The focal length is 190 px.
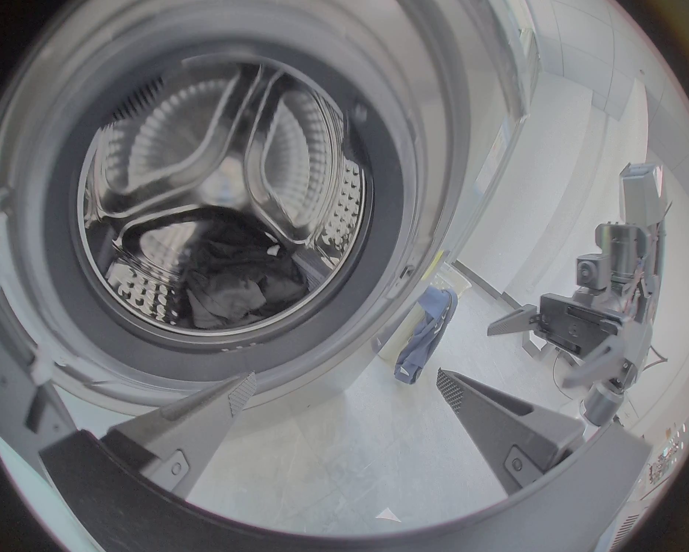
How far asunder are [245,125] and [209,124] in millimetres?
61

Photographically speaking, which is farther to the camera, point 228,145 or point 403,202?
point 228,145

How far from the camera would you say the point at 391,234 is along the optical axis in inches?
7.44

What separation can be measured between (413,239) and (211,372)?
0.283 m

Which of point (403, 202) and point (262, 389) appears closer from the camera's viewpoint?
point (403, 202)

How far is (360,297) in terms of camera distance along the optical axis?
0.241 meters

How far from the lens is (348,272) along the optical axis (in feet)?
0.845

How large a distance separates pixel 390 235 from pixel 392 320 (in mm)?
187

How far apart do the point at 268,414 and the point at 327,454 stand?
214mm

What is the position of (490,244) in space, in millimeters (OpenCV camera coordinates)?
(1657, -356, 1839)

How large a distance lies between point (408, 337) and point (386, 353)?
0.128 m

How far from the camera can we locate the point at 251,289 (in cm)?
29.1

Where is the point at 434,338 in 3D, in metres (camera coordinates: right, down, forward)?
(0.273, 0.189, 0.533)

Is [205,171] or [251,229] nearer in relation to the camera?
[205,171]

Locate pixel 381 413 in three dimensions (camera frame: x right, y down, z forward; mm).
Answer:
(116, 426, 509)

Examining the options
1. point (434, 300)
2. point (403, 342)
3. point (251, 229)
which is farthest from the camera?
point (403, 342)

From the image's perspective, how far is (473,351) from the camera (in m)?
0.926

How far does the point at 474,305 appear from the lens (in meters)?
1.469

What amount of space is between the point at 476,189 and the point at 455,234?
7.0 cm

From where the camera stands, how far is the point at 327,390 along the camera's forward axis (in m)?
0.411

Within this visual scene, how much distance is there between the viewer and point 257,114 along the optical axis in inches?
9.74

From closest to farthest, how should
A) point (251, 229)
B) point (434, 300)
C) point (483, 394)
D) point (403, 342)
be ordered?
point (483, 394) → point (251, 229) → point (434, 300) → point (403, 342)

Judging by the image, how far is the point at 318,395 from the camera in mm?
398
